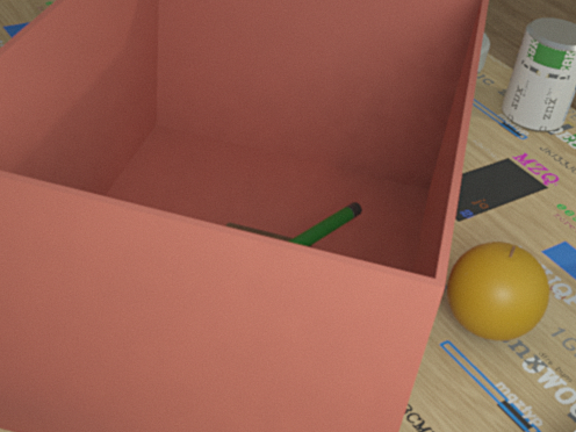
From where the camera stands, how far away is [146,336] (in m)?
0.491

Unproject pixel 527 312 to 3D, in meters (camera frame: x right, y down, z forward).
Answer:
(0.187, 0.076, 0.660)

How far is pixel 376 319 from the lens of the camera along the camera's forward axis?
1.443 feet

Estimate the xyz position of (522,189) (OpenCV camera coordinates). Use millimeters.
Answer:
(243, -27, 883)

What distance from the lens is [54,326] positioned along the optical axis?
1.660 feet

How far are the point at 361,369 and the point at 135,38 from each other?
42.9cm

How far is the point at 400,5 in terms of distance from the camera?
29.64 inches

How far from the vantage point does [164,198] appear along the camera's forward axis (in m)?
0.798

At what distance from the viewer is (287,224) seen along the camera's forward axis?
78.8cm

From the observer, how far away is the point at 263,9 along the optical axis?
78.8 cm

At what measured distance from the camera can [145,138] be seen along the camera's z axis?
86.9 centimetres

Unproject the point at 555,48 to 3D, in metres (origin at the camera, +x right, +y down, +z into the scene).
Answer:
(0.287, -0.180, 0.912)

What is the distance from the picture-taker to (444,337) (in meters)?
0.701
